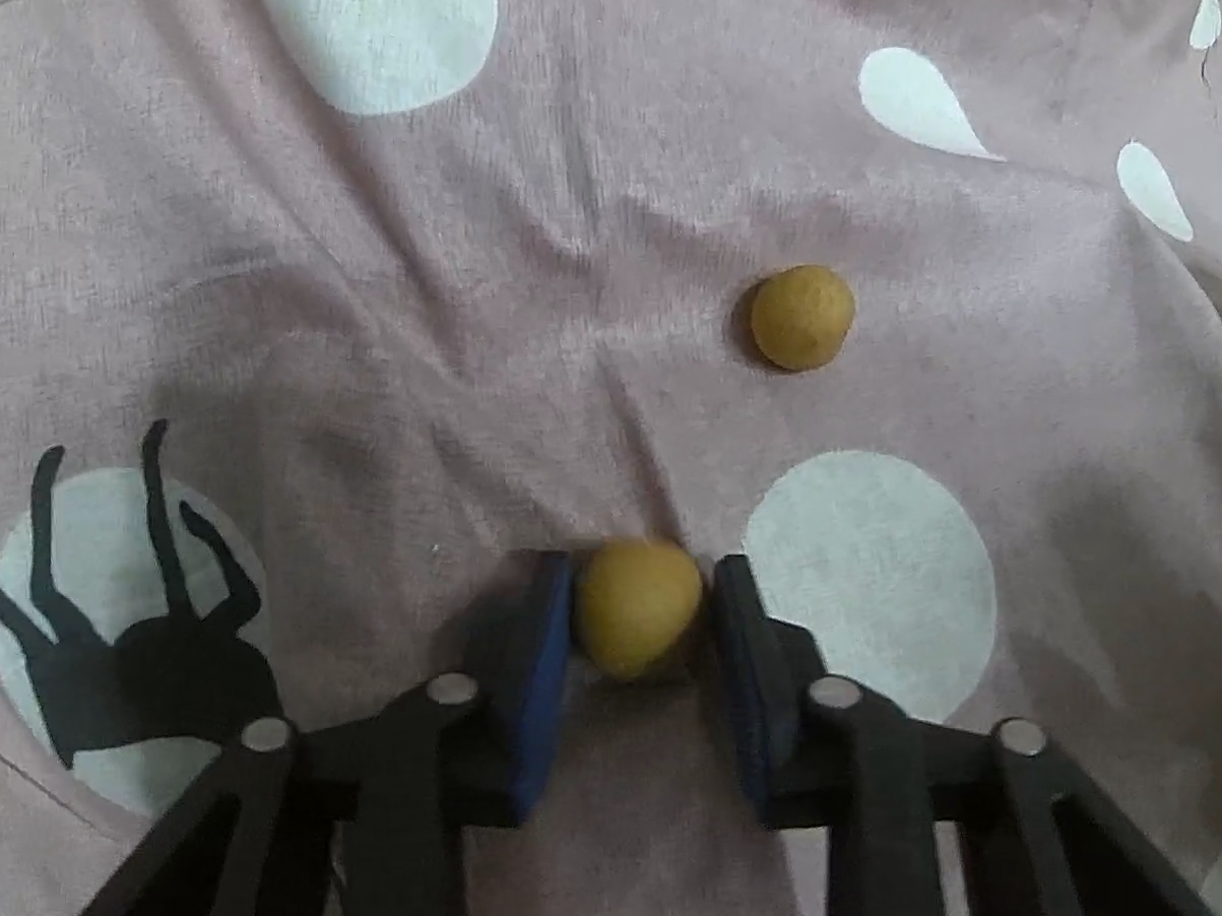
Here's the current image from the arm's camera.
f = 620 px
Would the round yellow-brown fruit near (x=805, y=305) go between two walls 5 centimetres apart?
Yes
